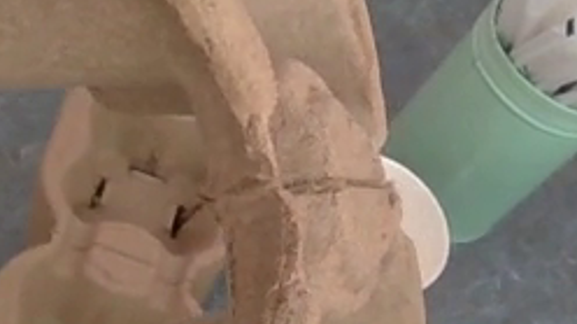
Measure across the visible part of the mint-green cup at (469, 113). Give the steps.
Actual size ≈ 9.8 cm
Opposite edges: (431, 76), (541, 183)
Size in pixels = √((541 − 431)² + (183 − 76)²) = 153 px
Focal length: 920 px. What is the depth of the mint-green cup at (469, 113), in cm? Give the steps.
Depth = focal length × actual size / size in pixels = 920 × 9.8 / 153 = 58.9 cm
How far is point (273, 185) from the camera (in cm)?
9.8
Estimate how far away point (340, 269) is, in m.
0.114
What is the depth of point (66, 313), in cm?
44.2
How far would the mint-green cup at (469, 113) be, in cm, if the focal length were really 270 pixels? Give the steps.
Depth = focal length × actual size / size in pixels = 270 × 9.8 / 153 = 17.3 cm
